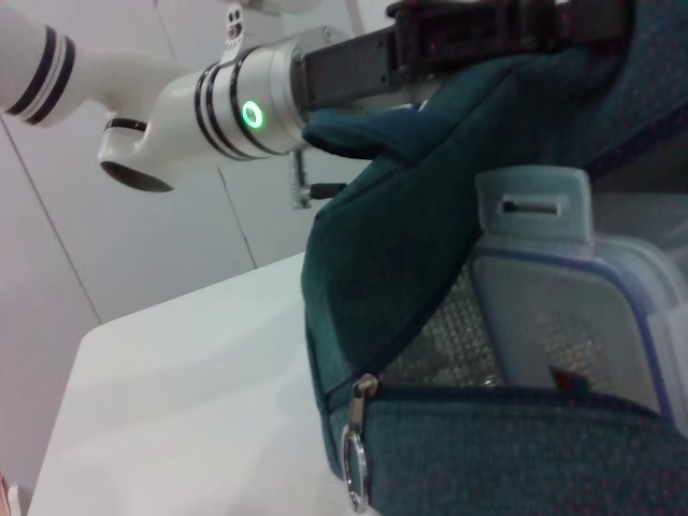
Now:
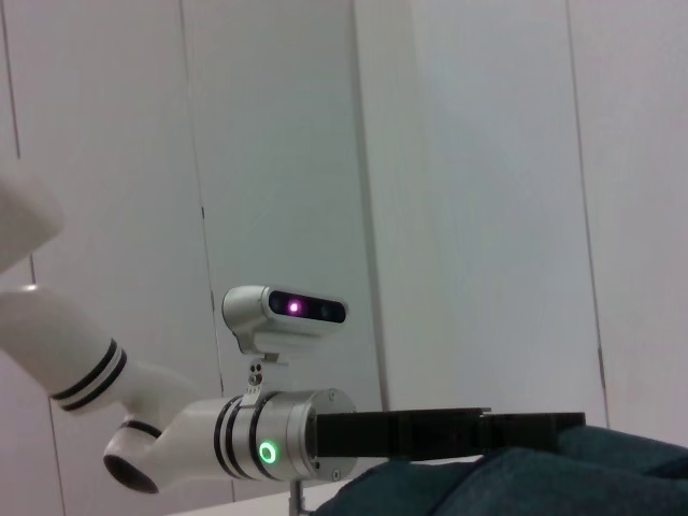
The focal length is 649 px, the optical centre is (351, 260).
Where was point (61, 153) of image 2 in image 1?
out of view
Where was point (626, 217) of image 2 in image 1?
out of view
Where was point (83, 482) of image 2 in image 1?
[111, 293]
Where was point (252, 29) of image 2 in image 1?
out of view
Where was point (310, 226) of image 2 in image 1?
out of view
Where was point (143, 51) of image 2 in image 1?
out of view
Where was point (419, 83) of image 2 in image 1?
out of view
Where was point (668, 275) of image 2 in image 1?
out of view
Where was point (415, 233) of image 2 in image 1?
out of view
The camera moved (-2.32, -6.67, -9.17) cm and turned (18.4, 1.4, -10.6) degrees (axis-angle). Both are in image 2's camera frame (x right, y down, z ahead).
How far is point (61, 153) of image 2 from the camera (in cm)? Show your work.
In image 1: out of view, so can't triangulate
Estimated depth: about 141.1 cm
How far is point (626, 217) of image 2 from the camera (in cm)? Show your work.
In image 1: out of view, so can't triangulate
Estimated depth: about 68.0 cm
